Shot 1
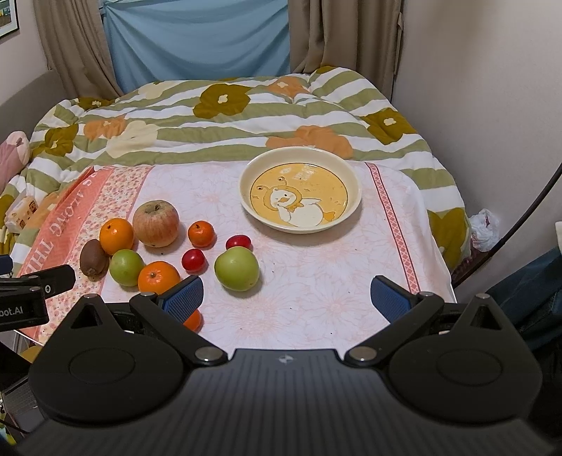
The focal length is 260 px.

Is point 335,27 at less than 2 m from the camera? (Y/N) Y
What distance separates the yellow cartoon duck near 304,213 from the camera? 0.404 m
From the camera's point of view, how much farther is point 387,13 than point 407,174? 0.299 m
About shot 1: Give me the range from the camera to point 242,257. 0.304 m
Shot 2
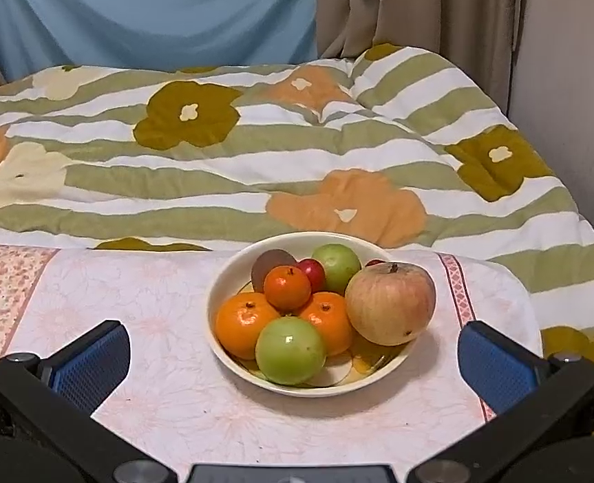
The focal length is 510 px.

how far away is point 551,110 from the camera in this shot 1.259 m
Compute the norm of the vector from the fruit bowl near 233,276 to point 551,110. 1.146 m
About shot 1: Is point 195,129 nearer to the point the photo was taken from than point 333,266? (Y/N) N
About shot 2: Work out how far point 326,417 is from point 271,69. 1.224 m
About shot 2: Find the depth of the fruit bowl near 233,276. 0.500 m
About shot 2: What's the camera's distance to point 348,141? 1.021 m
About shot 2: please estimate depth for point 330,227 0.866 m
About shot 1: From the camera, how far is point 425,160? 0.723 m
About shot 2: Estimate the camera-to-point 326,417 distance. 0.401 m
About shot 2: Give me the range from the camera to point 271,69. 1.437 m
